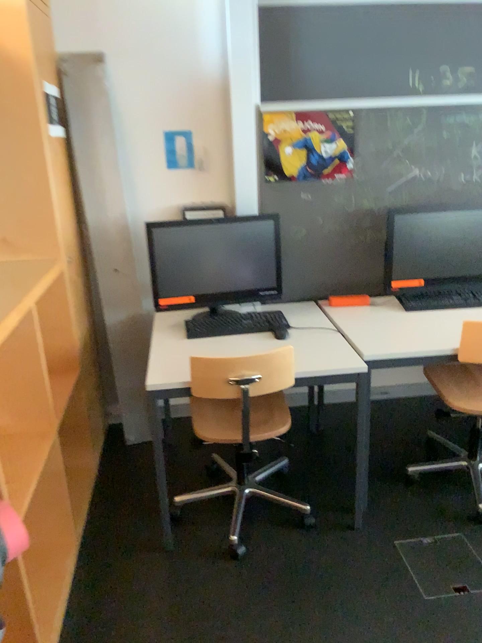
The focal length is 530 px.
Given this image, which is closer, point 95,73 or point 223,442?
point 223,442

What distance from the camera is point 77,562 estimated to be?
205cm

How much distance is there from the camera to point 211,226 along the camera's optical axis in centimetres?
232

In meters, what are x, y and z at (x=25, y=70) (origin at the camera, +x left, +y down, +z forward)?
(0.82, -0.93, 2.03)

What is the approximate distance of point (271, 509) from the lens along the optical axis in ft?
7.40

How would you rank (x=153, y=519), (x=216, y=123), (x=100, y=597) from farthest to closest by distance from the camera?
(x=216, y=123) > (x=153, y=519) > (x=100, y=597)

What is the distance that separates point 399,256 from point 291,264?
51cm

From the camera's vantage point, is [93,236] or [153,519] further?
[93,236]

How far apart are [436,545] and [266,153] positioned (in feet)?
5.97

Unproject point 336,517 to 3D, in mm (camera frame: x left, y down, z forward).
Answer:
(-404, 849, 2232)

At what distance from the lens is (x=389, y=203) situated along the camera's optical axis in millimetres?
2615

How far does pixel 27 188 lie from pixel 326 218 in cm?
135

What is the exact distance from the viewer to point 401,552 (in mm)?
2047

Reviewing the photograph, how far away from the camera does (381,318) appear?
2.41m

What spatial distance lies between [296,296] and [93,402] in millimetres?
1145

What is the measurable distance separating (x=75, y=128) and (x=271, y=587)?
2123mm

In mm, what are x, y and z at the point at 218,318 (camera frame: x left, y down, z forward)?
(100, 21, 2469)

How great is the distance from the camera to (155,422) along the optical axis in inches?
90.0

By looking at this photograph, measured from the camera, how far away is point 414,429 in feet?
9.36

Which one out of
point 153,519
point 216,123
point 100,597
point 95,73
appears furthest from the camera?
point 216,123

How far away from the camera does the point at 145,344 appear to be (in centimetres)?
268

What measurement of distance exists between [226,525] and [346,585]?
0.56 metres

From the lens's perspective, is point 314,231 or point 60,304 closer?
point 60,304
